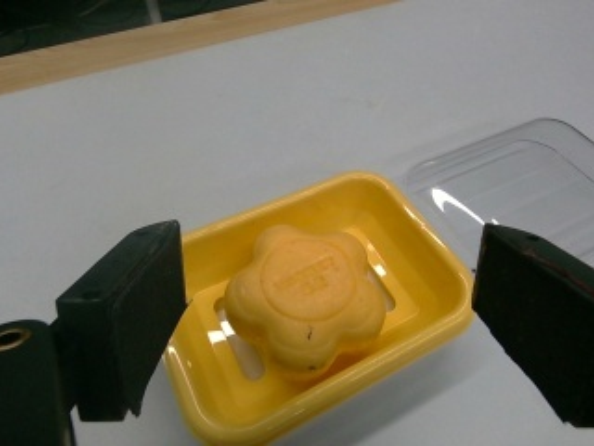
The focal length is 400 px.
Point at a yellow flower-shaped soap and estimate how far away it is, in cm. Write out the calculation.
Location: (305, 301)
Opposite edges: (263, 352), (357, 239)
Size in pixels = sqrt((357 - 263)**2 + (352 - 239)**2) = 147 px
Physical size ~ 6.0 cm
Depth = focal length * physical size / size in pixels = 400 * 6.0 / 147 = 16.3 cm
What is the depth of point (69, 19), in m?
1.352
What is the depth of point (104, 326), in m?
0.063
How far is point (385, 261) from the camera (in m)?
0.207
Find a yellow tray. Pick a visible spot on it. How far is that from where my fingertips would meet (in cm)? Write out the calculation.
Where the fingertips would meet: pixel (324, 250), depth ~ 11.4 cm
Yellow tray: pixel (242, 404), depth ~ 16.7 cm
Ahead = object depth - fingertip depth = 16.7 - 11.4 = 5.3 cm
Right of the fingertips ~ -2.9 cm
Down from the fingertips ~ 6.8 cm
Distance = sqrt(ahead**2 + right**2 + down**2) = sqrt(5.3**2 + (-2.9)**2 + 6.8**2) = 9.1 cm
